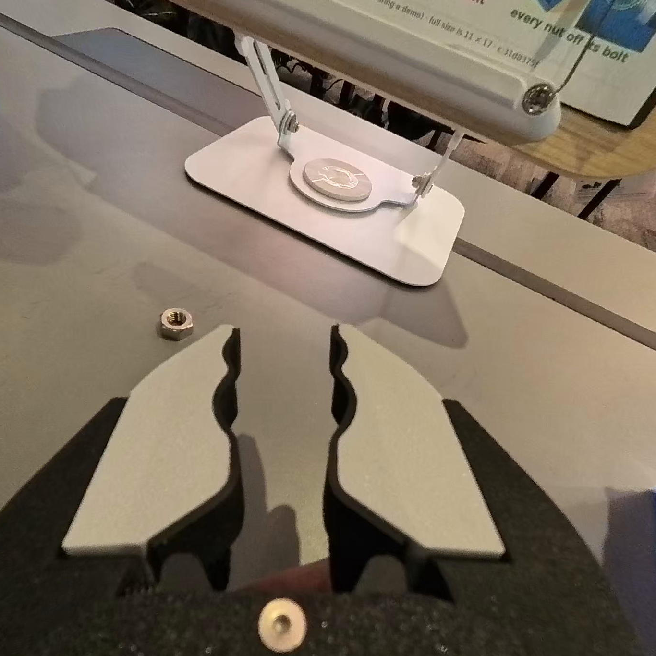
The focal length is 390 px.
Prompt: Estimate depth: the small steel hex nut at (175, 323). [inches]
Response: 8.4 in.

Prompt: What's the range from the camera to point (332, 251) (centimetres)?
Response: 30.1 cm.

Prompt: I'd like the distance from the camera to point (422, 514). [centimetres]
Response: 6.7 cm.

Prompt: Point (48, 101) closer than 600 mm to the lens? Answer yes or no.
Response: Yes.

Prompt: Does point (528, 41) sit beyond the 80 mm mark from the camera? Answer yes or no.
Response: Yes.

